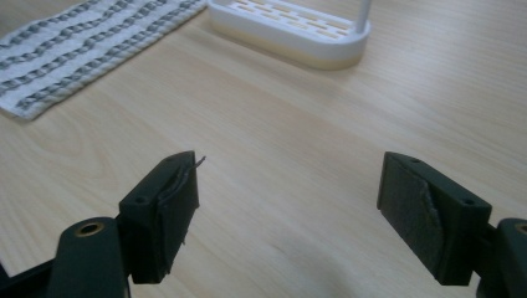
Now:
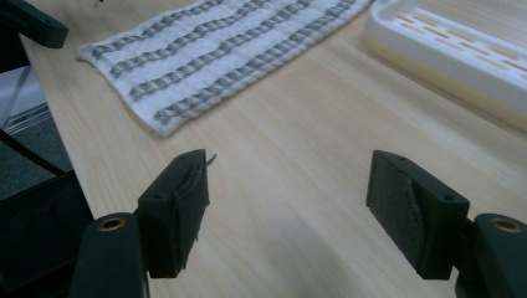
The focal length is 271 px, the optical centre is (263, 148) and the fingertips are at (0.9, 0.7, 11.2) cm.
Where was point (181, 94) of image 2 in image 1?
[44, 84]
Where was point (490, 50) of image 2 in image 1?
[299, 16]
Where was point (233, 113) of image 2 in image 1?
[95, 95]
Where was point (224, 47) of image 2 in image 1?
[87, 44]
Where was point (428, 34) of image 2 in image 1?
[256, 11]
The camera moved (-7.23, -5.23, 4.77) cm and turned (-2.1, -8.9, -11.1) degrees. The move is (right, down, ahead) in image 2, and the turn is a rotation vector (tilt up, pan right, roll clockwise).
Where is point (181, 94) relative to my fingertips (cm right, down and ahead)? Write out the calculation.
Match in image 1: (44, 84)
Lens distortion: small
Corrected for the turn = (44, 84) rotated by (2.1, 8.9, 11.1) degrees = (119, 47)
Parallax in x = 119 − 181 = -62 px
Pixels from centre = 119 − 263 = -144 px
Depth = (focal length × move right − pixels from centre × move ahead) ÷ parallax = (271 × (-7.23) − (-144) × 4.77) ÷ (-62) = (-1959.33 − (-686.88)) ÷ (-62) = -1272.45 ÷ (-62) = 20.5 cm
Right of the camera = (x − centre x) × depth ÷ focal length = (181 − 263) × 20.5 ÷ 271 = -6.2 cm
Down from the camera = (y − centre y) × depth ÷ focal length = (94 − 148) × 20.5 ÷ 271 = -4.1 cm
Offset = (right, down, depth) − fingertips = (-6.2, -4.1, 20.5) − (0.9, 0.7, 11.2) = (-7.1, -4.8, 9.3) cm
Is that point where the fingertips would close? no
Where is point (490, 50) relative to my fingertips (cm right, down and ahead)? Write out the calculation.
Match in image 1: (299, 16)
Lens distortion: small
Corrected for the turn = (299, 16) rotated by (2.1, 8.9, 11.1) degrees = (372, 12)
Parallax in x = 372 − 490 = -118 px
Pixels from centre = 372 − 263 = 109 px
Depth = (focal length × move right − pixels from centre × move ahead) ÷ parallax = (271 × (-7.23) − 109 × 4.77) ÷ (-118) = (-1959.33 − 519.93) ÷ (-118) = -2479.26 ÷ (-118) = 21.0 cm
Right of the camera ≈ 17.8 cm
Down from the camera ≈ -7.7 cm
Offset = (right, down, depth) − fingertips = (17.8, -7.7, 21.0) − (0.9, 0.7, 11.2) = (16.9, -8.4, 9.8) cm
Is that point where the fingertips would close? no
